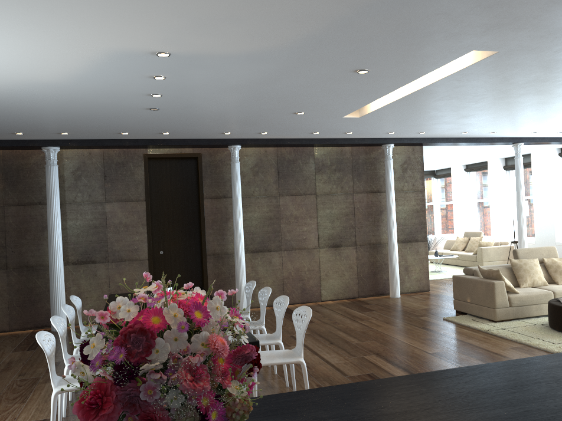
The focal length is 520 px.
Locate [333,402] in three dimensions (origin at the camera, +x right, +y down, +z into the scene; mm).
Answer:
(193, 711, 1930)

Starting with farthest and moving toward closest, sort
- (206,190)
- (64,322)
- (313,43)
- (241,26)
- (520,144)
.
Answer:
(520,144) → (206,190) → (64,322) → (313,43) → (241,26)

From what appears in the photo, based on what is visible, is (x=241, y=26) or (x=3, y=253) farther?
(x=3, y=253)

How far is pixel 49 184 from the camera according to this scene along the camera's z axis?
27.1 ft

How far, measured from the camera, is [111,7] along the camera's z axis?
10.8 ft

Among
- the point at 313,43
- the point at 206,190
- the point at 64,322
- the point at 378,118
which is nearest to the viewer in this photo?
the point at 313,43

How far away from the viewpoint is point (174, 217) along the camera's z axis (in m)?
9.29

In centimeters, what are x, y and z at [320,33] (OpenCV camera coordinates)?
(30, -133, 394)

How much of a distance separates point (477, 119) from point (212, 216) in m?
4.67

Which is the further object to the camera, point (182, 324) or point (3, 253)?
point (3, 253)

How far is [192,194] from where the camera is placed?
9385 millimetres

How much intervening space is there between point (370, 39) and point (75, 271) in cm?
650

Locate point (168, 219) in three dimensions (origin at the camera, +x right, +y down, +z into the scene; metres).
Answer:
(-1.98, 0.16, 9.27)

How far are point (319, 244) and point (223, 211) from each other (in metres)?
1.91

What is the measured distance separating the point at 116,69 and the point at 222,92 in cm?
129

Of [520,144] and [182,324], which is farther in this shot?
[520,144]

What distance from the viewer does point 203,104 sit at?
6.17 meters

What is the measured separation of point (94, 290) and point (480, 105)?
21.7ft

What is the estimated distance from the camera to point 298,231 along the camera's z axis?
966cm

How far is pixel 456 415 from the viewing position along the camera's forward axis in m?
1.75

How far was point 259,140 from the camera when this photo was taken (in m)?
9.06

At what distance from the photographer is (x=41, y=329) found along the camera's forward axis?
841 centimetres

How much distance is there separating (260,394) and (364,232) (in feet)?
18.5
